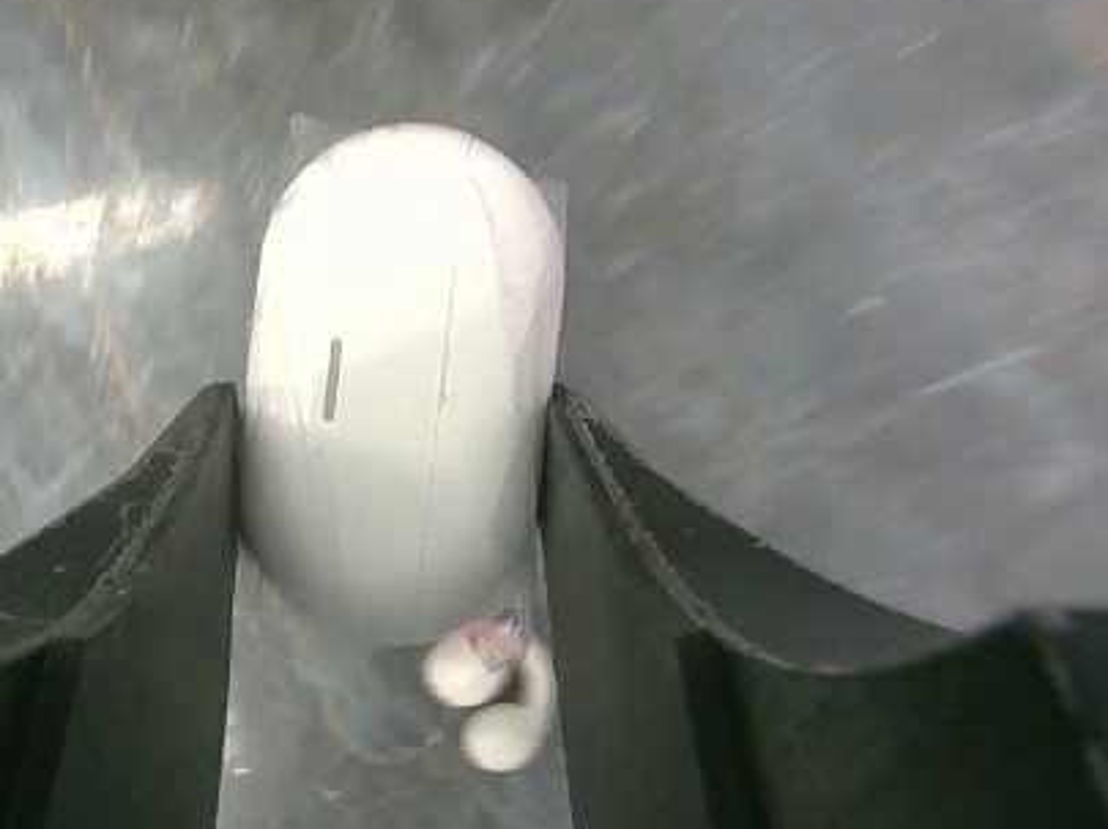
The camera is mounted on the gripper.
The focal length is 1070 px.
**width of the white charging case near [409, 321] in m? Round it.**
approximately 0.04 m

**Let me know the length of the white charging case near [409, 321]. Measure in m. Round it.**
approximately 0.07 m

**How far does the white charging case near [409, 321] lie from the point of view of this shot in m? Round it.**
approximately 0.13 m

